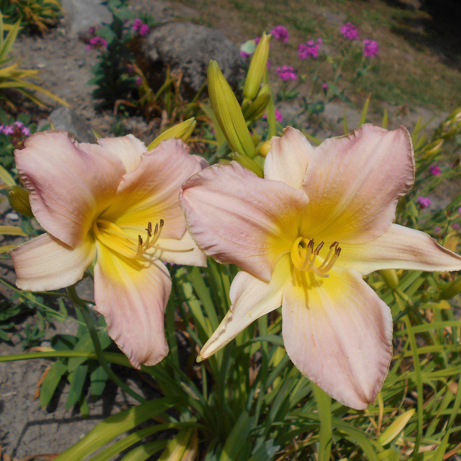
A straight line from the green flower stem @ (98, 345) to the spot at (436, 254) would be 183 mm long.
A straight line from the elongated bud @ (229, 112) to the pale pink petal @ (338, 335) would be 124 mm long.
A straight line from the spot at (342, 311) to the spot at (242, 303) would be 53 mm long.
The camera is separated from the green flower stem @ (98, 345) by 278 mm.
